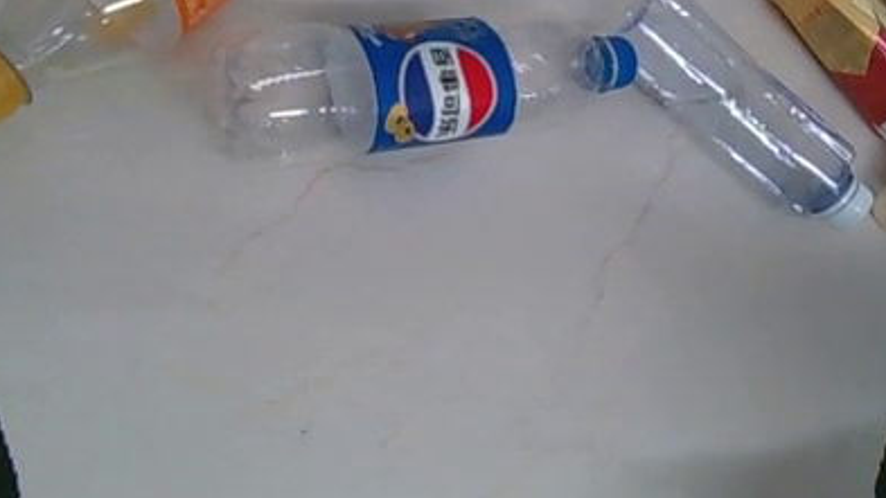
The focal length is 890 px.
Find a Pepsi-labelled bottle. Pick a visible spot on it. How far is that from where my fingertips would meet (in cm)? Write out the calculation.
Where the fingertips would meet: pixel (439, 452), depth ≈ 9.4 cm
Pepsi-labelled bottle: pixel (325, 91), depth ≈ 39.9 cm
Ahead = object depth - fingertip depth = 39.9 - 9.4 = 30.5 cm
Right of the fingertips ≈ -4.6 cm
Down from the fingertips ≈ -4.9 cm
Total distance = sqrt(ahead^2 + right^2 + down^2) = sqrt(30.5^2 + (-4.6)^2 + (-4.9)^2) = 31.2 cm
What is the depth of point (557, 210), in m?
0.47
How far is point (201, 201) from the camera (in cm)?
39.8
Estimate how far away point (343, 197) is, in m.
0.43
